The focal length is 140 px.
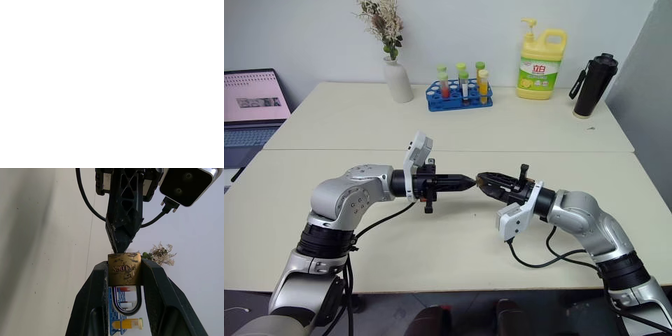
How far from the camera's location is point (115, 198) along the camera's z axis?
10.1 centimetres

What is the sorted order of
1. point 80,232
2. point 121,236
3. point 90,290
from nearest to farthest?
point 90,290
point 121,236
point 80,232

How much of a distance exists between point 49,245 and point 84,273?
0.509ft

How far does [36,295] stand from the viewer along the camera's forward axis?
0.202 metres

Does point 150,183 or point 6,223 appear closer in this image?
point 150,183

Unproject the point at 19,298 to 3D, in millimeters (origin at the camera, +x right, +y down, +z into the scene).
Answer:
(-117, 60, 174)

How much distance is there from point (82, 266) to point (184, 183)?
295mm

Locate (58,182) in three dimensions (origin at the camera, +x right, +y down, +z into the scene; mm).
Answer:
(-108, -145, 287)

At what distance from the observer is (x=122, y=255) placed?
0.097 m

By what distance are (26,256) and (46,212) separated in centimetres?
9.1

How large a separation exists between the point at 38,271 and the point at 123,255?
0.552 feet

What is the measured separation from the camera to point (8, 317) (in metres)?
0.158

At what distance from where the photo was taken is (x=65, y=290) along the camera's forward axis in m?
0.279

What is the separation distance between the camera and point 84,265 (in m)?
0.385

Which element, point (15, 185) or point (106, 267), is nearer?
point (106, 267)

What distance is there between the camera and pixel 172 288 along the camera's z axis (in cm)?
6.6

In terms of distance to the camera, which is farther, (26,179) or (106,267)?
(26,179)

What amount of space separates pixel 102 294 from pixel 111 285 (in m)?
0.027

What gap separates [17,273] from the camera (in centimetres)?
17.4

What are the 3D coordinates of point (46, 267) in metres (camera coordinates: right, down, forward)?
(-0.107, 0.028, 0.229)

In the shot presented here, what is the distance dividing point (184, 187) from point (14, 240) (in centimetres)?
20.9

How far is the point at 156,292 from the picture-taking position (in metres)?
0.067

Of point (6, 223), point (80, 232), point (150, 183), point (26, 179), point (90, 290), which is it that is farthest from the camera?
point (80, 232)
